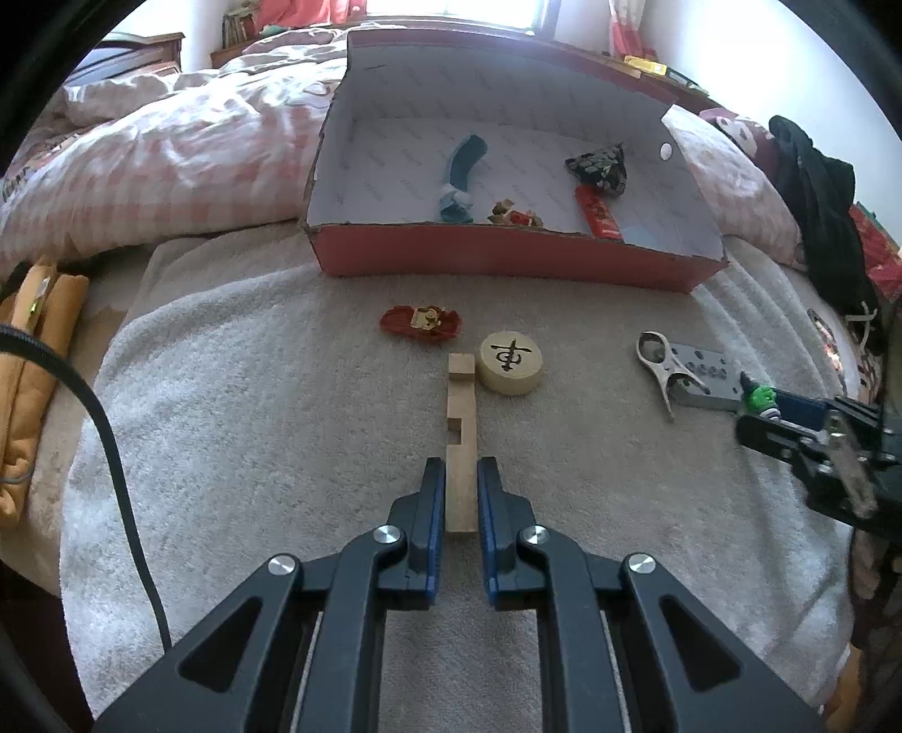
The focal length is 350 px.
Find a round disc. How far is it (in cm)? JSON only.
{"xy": [508, 367], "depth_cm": 14.9}
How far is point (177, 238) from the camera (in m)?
0.19
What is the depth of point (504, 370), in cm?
14.8
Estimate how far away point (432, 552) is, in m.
0.08
